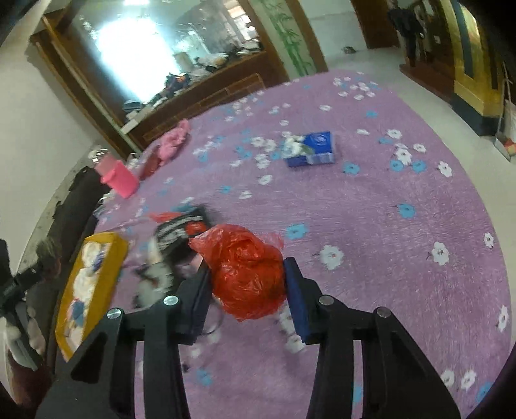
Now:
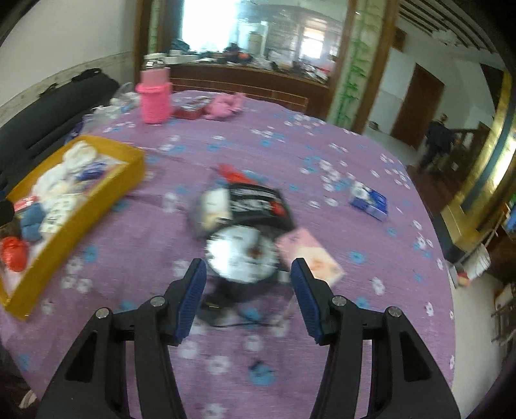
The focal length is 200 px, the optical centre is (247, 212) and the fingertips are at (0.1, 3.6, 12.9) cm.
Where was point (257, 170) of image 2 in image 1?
[194, 193]
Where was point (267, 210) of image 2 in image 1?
[181, 237]
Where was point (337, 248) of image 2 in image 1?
[270, 232]
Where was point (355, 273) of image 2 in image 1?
[294, 253]
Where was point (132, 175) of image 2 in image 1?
[116, 250]
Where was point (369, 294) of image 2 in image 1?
[317, 274]
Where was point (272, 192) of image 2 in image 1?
[187, 216]
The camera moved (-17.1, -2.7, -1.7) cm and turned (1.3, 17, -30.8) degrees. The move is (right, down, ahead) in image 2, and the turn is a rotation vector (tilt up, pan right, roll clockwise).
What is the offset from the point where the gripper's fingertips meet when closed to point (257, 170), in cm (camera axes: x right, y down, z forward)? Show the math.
In image 1: (194, 193)
Lens distortion: small
With the camera's turn undone = (194, 193) rotated by (-1.3, -17, 30.8) degrees = (146, 151)
Disparity in x = 146 − 257 = -111 px
Pixels from centre = 146 − 247 = -101 px
Depth = (focal length × move right − pixels from centre × move ahead) ÷ disparity = (200 × (-17.1) − (-101) × (-1.7)) ÷ (-111) = (-3420 − 171.7) ÷ (-111) = -3591.7 ÷ (-111) = 32.4 cm
Right of the camera = (x − centre x) × depth ÷ focal length = (257 − 247) × 32.4 ÷ 200 = 1.6 cm
Down from the camera = (y − centre y) × depth ÷ focal length = (170 − 212) × 32.4 ÷ 200 = -6.8 cm
Offset = (right, down, depth) − fingertips = (1.6, -6.8, 32.4) − (0.1, 3.6, 12.9) = (1.5, -10.4, 19.5) cm
Between the fingers? no
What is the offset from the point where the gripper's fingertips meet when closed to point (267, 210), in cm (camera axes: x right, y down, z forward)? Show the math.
In image 1: (181, 237)
Lens distortion: small
With the camera's turn undone = (181, 237) rotated by (-1.3, -17, 30.8) degrees = (103, 185)
Disparity in x = 103 − 267 = -164 px
Pixels from centre = 103 − 247 = -144 px
Depth = (focal length × move right − pixels from centre × move ahead) ÷ disparity = (200 × (-17.1) − (-144) × (-1.7)) ÷ (-164) = (-3420 − 244.8) ÷ (-164) = -3664.8 ÷ (-164) = 22.3 cm
Right of the camera = (x − centre x) × depth ÷ focal length = (267 − 247) × 22.3 ÷ 200 = 2.2 cm
Down from the camera = (y − centre y) × depth ÷ focal length = (210 − 212) × 22.3 ÷ 200 = -0.2 cm
Offset = (right, down, depth) − fingertips = (2.2, -0.2, 22.3) − (0.1, 3.6, 12.9) = (2.1, -3.8, 9.4) cm
Between the fingers? no
